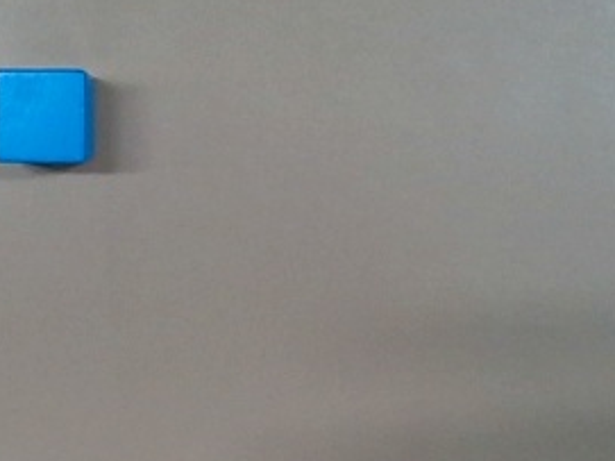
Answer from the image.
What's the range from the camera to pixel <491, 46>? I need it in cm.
54.1
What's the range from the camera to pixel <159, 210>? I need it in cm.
52.0
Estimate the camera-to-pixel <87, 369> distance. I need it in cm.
52.2
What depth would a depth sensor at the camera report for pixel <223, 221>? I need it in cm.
52.7
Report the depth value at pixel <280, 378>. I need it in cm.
54.0
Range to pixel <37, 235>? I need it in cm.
51.1
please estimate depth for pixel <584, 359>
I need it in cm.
56.7
